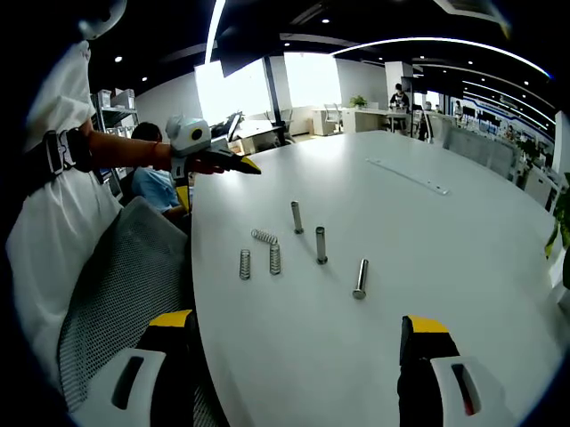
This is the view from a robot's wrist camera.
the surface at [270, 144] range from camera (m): 2.49
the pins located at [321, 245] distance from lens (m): 0.25
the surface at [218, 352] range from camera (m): 0.17
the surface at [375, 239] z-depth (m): 0.29
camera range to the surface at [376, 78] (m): 3.96
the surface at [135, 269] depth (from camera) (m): 0.20
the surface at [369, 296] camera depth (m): 0.21
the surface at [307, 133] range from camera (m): 4.51
